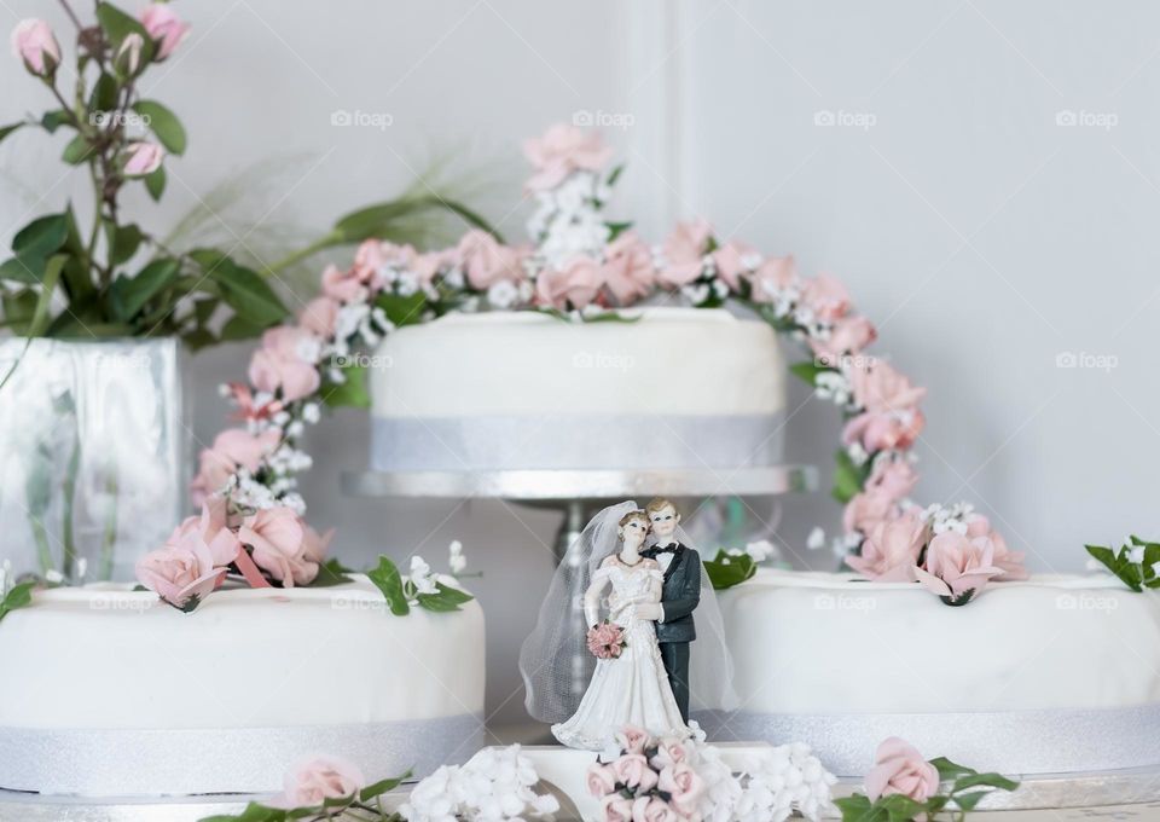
<question>How much more remote from the camera is the arch of pink roses seen at (561, 289) than the bride and groom figurine seen at (633, 630)? Answer in a sentence.</question>
<answer>Seen from the camera, the arch of pink roses seen at (561, 289) lies further off than the bride and groom figurine seen at (633, 630) by about 19.6 cm.</answer>
<question>Give me the depth of the silver ribbon band seen at (574, 441). Answer in a sentence.</question>
<answer>Relative to the camera, the silver ribbon band seen at (574, 441) sits at a depth of 114.0 cm.</answer>
<question>i need the depth for the surface at (1127, 330)
Answer in a sentence.</question>
<answer>The surface at (1127, 330) is at a depth of 121.5 cm.</answer>
